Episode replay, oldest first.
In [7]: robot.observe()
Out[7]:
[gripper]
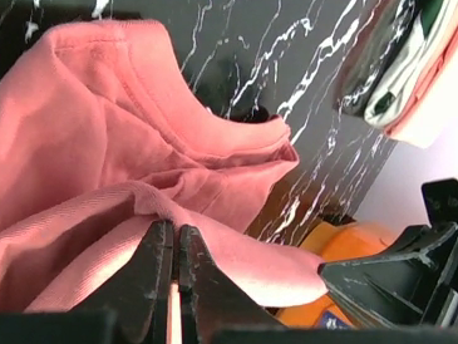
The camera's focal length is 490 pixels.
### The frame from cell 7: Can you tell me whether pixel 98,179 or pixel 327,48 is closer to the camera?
pixel 98,179

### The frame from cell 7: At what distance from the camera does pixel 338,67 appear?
40.0 cm

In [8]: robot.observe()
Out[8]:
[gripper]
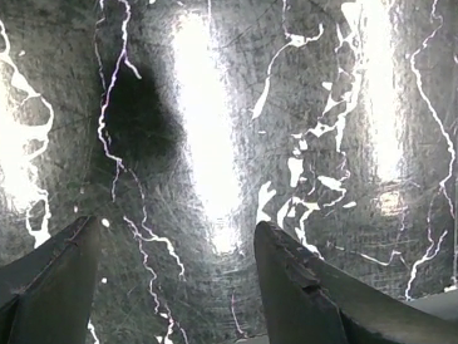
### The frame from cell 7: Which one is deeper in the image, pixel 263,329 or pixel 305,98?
pixel 305,98

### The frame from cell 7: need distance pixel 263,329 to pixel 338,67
38.7 cm

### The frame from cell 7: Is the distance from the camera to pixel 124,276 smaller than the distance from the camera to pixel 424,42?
yes

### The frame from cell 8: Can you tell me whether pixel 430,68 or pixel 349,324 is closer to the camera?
pixel 349,324

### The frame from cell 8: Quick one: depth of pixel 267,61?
22.2 cm

